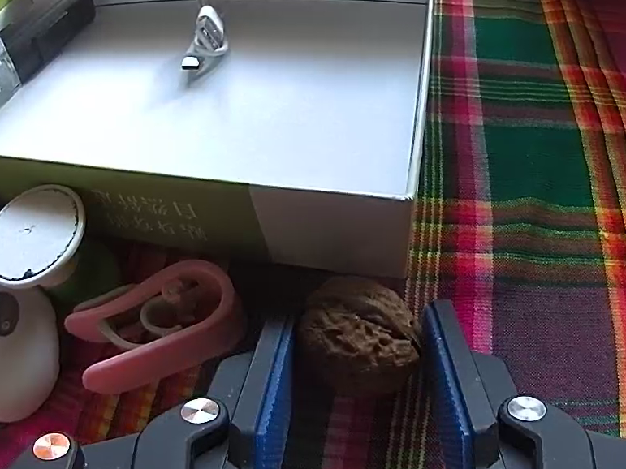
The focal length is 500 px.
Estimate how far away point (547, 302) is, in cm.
13.1
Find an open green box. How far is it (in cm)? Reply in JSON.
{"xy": [328, 230], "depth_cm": 12.1}
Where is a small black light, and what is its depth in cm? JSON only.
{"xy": [36, 36], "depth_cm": 20.0}
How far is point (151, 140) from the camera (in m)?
0.173
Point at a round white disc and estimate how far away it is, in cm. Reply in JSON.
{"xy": [36, 234], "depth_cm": 11.2}
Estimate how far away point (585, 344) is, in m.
0.122
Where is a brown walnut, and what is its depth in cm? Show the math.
Location: (358, 336)
Edges: (298, 336), (419, 336)
Apparent size = 419 - 298 = 121 px
Physical size ≈ 2.7 cm
Distance = focal length * physical size / apparent size = 500 * 2.7 / 121 = 11.2 cm
